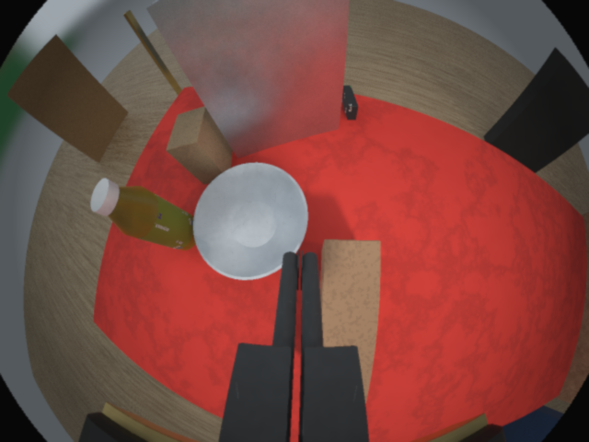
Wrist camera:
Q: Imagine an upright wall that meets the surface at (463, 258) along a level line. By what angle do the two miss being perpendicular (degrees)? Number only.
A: 0
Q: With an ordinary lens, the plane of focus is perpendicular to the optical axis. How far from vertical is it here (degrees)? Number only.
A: 74
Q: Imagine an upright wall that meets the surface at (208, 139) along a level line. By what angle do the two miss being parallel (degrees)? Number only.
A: 0
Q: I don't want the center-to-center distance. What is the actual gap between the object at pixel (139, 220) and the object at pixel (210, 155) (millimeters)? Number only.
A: 46
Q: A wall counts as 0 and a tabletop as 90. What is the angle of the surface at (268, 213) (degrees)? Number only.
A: 89
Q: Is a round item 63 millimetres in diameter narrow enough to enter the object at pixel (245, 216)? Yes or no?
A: Yes.
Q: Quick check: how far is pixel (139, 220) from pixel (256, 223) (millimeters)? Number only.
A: 132
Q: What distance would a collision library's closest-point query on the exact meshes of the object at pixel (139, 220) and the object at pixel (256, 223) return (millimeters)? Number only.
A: 11
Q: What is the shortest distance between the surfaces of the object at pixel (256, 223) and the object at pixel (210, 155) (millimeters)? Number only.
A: 8
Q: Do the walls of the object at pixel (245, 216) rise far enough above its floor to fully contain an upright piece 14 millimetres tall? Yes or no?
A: Yes.
